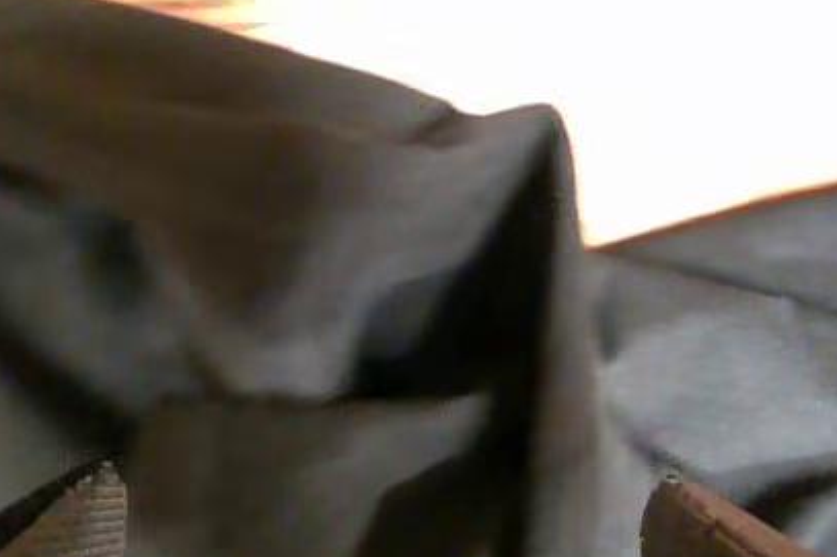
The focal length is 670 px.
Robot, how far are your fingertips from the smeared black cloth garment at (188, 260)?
About 0.080 m from the smeared black cloth garment at (188, 260).
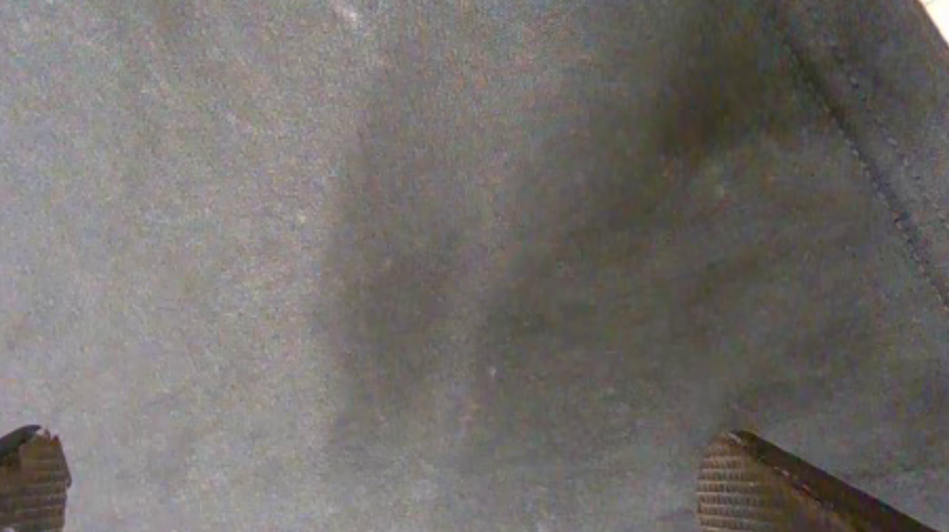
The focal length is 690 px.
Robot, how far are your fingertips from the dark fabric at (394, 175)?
About 0.080 m from the dark fabric at (394, 175).
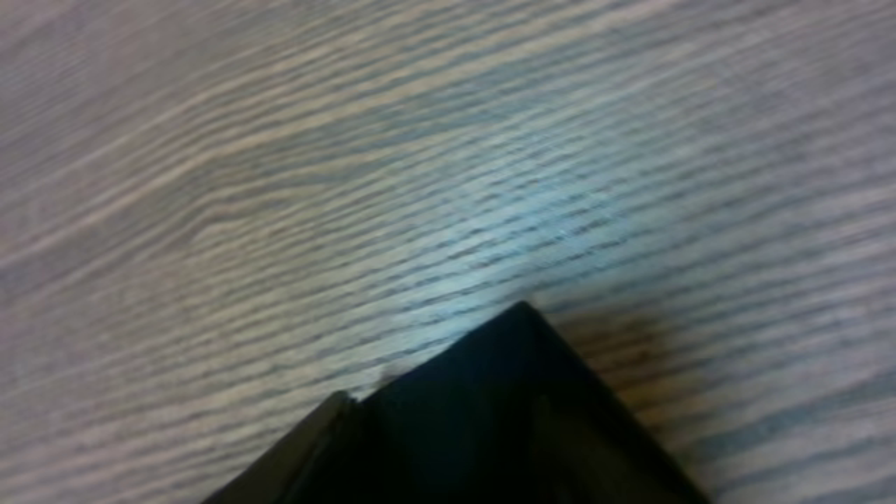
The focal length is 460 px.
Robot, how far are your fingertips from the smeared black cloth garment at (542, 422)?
About 0.022 m from the smeared black cloth garment at (542, 422).
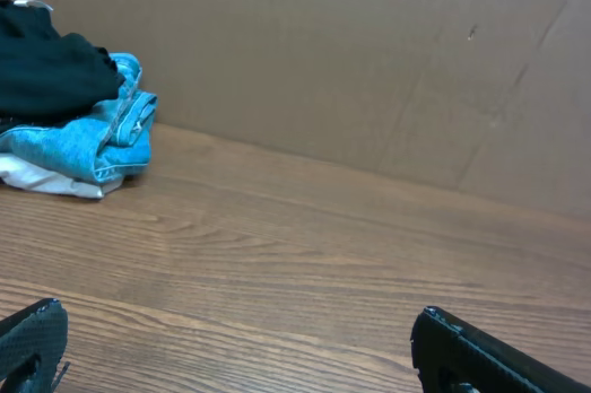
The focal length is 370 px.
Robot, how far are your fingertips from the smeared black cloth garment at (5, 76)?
About 0.367 m from the smeared black cloth garment at (5, 76).
